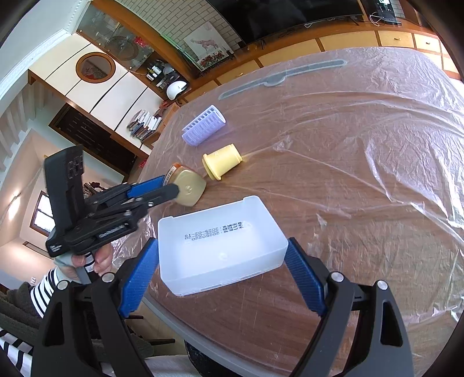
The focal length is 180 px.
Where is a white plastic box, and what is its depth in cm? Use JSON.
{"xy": [220, 246], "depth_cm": 10.5}
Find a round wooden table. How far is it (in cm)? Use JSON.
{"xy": [348, 217], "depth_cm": 11.6}
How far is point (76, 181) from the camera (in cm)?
14.9
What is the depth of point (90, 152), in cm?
262.4
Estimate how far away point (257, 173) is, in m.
0.193
